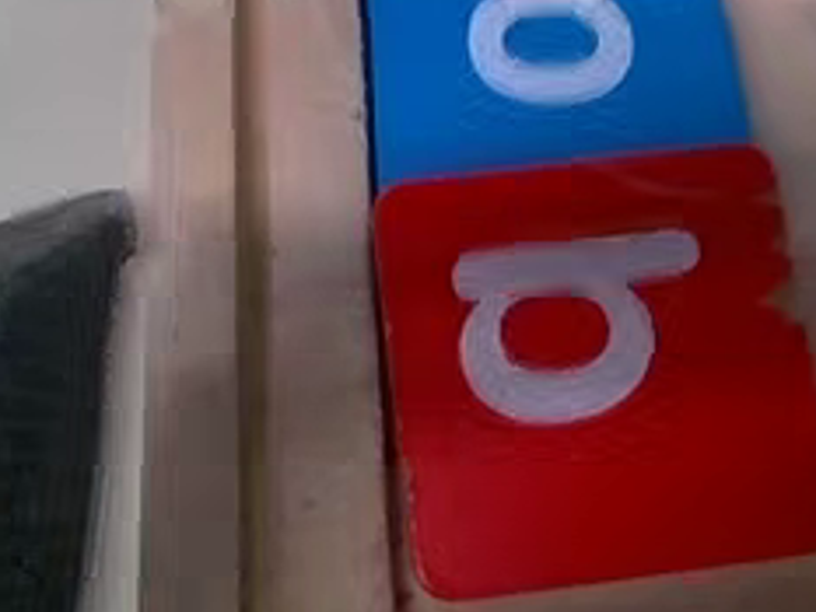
Does the width of the red tile near <635, 428> exceed 0.02m? (Y/N) -> Y
